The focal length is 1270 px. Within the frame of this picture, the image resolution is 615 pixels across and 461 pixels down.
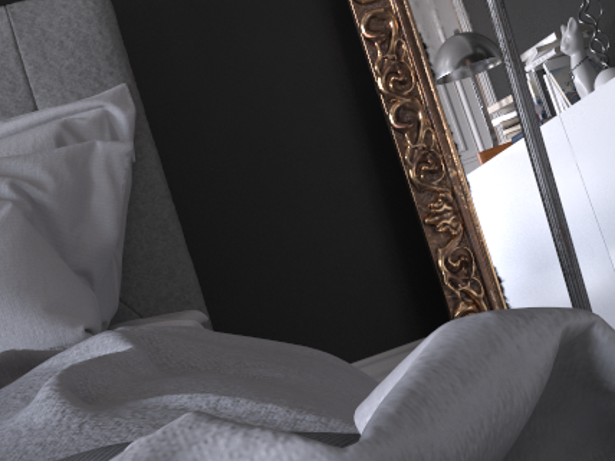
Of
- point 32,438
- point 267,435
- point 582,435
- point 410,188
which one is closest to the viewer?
point 267,435

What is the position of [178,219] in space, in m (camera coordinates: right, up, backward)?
(-0.29, 0.03, -2.87)

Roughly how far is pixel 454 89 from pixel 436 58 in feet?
0.27

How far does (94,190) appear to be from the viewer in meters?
2.35

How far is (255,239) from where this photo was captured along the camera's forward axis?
9.54ft

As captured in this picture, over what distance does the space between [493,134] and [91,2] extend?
921 mm

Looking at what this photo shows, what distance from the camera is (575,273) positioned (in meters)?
2.34

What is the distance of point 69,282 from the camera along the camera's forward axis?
85.7 inches

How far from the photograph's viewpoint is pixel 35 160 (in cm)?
229

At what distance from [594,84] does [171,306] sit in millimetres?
1084

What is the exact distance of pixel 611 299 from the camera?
9.44 feet

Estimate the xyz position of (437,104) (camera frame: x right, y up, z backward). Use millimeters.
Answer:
(289, 281, -2819)

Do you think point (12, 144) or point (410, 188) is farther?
point (410, 188)

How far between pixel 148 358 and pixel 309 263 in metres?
1.42

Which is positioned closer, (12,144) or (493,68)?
(12,144)

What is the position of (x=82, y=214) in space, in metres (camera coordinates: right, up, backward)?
(-0.40, 0.03, -2.32)

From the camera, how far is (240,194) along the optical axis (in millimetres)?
2899

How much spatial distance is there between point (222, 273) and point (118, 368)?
1.44m

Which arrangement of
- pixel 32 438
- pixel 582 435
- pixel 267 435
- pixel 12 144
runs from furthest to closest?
1. pixel 12 144
2. pixel 32 438
3. pixel 582 435
4. pixel 267 435

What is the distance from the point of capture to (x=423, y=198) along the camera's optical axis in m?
2.81

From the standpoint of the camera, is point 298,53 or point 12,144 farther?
point 298,53

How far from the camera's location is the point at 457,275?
9.18 feet

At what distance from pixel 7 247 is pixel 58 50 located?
66 centimetres
